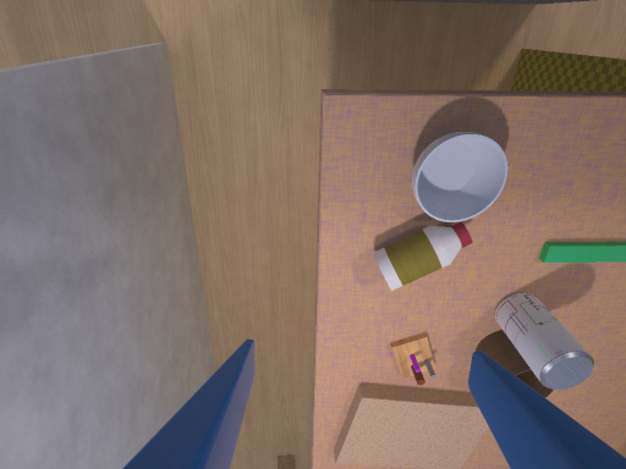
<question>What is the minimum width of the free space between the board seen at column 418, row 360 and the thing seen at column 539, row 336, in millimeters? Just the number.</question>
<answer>105</answer>
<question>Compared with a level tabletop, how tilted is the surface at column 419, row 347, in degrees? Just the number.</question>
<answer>1</answer>
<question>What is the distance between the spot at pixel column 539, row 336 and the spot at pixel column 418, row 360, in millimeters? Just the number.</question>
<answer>179</answer>
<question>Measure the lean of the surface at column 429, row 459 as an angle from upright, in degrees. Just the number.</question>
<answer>90</answer>
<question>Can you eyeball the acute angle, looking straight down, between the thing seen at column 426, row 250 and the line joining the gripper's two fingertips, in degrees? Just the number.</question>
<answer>30</answer>
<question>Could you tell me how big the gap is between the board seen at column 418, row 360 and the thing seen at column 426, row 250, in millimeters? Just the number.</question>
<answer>129</answer>
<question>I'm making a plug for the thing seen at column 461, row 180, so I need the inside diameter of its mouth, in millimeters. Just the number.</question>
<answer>96</answer>
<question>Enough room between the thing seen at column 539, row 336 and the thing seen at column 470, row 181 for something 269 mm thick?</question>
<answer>no</answer>
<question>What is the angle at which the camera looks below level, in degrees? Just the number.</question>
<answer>61</answer>
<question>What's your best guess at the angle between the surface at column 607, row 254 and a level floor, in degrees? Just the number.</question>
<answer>0</answer>
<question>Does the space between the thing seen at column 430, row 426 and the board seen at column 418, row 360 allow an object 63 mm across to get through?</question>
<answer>no</answer>
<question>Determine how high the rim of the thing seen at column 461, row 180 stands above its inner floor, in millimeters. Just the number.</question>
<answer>39</answer>
